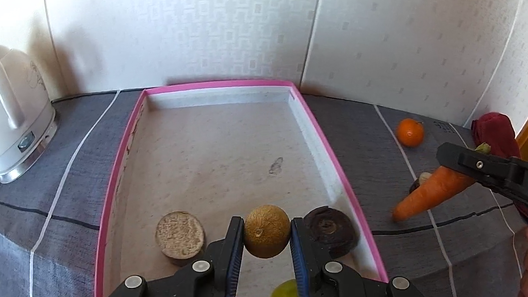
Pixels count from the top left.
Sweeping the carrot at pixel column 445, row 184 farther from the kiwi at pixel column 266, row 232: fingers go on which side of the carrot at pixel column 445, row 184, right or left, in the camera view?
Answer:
left
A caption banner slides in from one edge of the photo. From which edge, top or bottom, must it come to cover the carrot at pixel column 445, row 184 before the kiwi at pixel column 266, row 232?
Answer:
top
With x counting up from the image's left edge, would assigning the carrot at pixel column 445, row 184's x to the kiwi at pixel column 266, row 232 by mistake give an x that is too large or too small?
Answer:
too large
